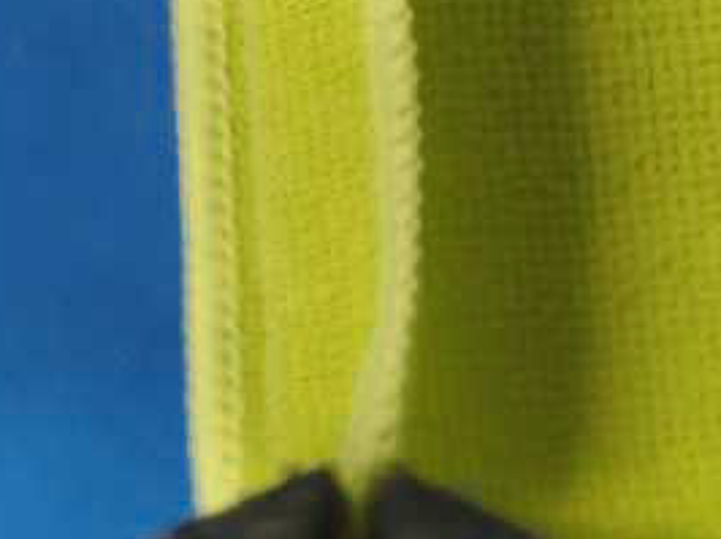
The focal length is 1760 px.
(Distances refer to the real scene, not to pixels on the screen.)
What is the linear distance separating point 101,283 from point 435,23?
0.194 ft

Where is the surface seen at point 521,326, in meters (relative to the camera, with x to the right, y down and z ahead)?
(0.016, 0.006, 0.176)

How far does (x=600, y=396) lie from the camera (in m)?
0.18

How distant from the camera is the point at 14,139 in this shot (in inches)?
8.67

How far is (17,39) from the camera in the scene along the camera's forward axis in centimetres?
22.1

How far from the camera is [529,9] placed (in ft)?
0.60

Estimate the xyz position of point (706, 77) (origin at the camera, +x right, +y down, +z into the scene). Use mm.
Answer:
(35, -20, 183)

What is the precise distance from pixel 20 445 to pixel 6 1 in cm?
5.5

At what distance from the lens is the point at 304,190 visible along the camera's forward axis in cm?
17.5

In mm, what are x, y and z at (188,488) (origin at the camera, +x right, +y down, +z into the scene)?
(-21, 27, 212)

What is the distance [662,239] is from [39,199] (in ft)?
0.27

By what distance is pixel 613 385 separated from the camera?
6.94 inches

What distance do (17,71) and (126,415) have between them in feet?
0.15

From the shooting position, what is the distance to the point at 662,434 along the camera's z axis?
0.18m

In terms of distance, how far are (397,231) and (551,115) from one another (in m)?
0.02

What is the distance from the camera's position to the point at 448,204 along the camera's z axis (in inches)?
7.00

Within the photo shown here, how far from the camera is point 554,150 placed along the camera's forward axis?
181mm

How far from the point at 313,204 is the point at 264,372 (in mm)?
17
